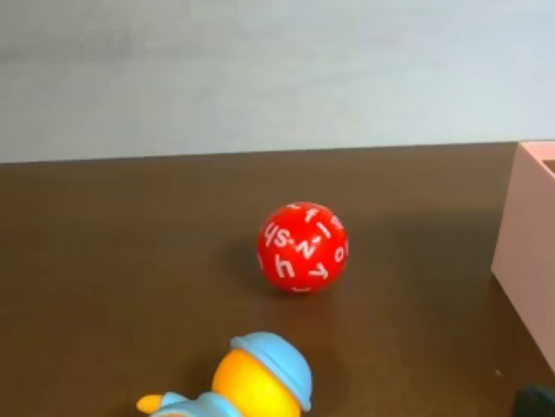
**Depth estimate for the red ball, please.**
~37.0 cm.

**how wide would u say the red ball is**
~6.2 cm.

**Not the pixel distance, the real one: how far is the red ball @ (303, 246) from the blue hat @ (273, 350)?**
~10.0 cm.

**Quick one: depth of the blue hat @ (273, 350)?**
~28.7 cm.

